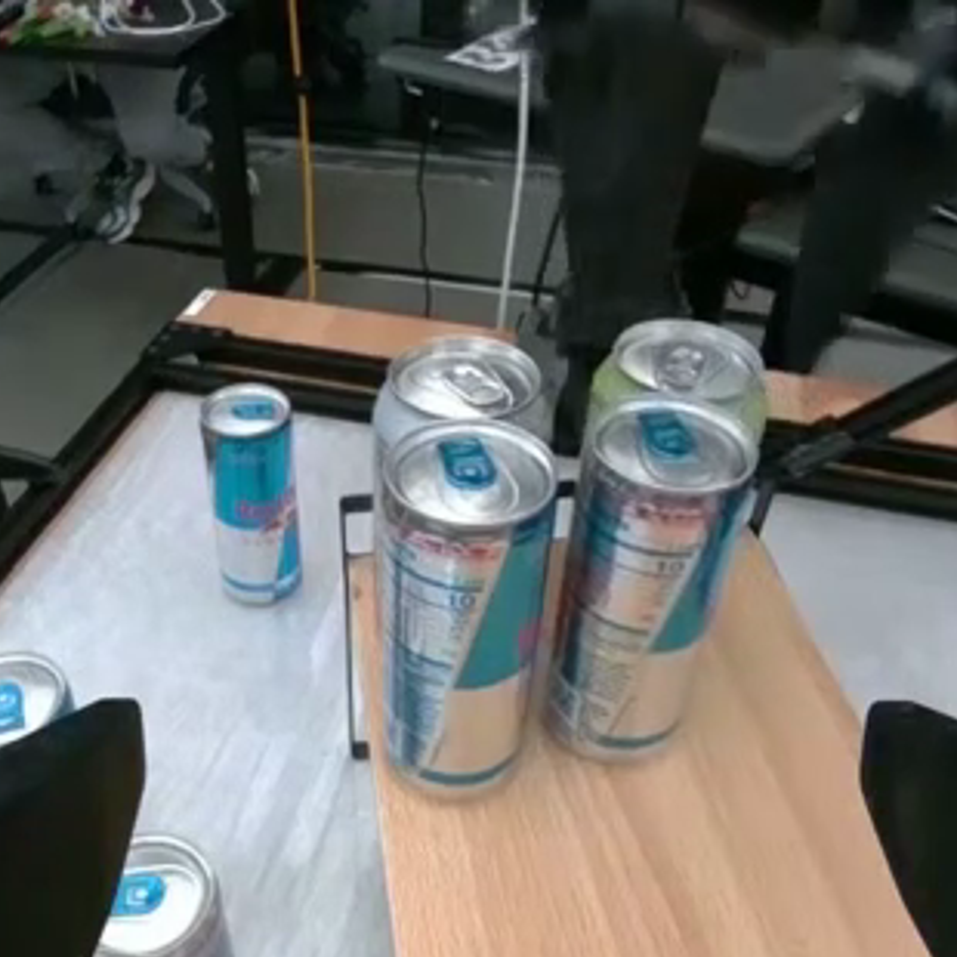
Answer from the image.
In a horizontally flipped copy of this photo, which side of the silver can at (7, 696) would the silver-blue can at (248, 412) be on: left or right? Left
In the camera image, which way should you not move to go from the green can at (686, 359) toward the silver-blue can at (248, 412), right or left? Right
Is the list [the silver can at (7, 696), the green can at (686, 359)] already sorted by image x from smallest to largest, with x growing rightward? Yes
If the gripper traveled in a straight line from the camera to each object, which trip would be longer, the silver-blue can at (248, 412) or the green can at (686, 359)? The silver-blue can
